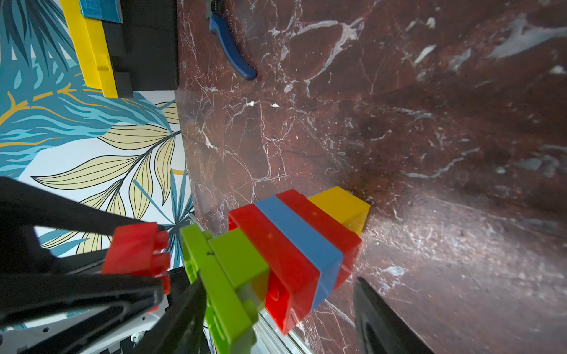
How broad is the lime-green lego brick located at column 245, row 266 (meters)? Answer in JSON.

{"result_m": 0.018}

